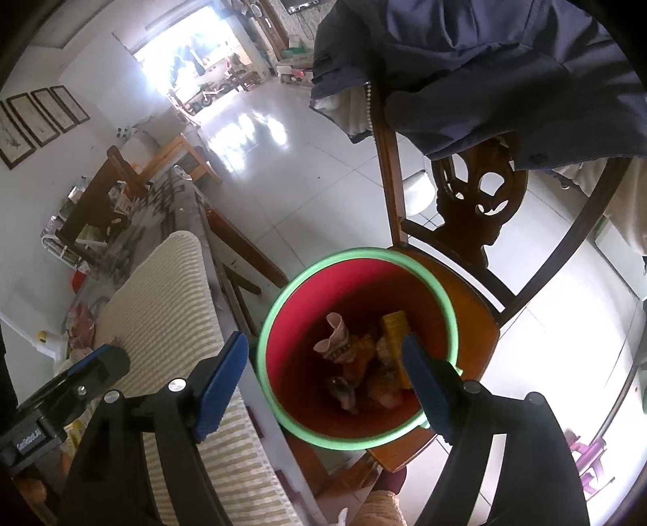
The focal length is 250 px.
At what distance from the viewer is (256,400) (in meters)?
0.22

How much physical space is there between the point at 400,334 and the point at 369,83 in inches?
15.89

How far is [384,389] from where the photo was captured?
0.40 metres

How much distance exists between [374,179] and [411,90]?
1.12 m

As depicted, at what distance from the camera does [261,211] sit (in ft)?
5.02

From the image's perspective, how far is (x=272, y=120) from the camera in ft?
7.48

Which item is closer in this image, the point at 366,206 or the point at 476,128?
the point at 476,128

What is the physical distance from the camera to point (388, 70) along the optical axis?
9.57 inches

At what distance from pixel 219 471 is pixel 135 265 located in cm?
44.0

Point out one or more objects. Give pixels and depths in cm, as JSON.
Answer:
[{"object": "trash bucket", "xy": [283, 320], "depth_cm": 34.5}, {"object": "chair seat", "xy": [473, 320], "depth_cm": 44.8}]

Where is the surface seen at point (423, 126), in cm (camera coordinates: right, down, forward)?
(13.1, -19.3, 26.7)

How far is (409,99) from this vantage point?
0.24 meters

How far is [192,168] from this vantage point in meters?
1.77

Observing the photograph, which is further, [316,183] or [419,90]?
[316,183]

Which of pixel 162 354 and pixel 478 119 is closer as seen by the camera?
pixel 478 119

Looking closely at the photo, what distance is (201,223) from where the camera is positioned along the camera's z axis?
426 mm

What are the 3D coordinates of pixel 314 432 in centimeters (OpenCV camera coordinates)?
(-1.0, 17.1, 22.7)

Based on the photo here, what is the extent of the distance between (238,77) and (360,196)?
4.42 m
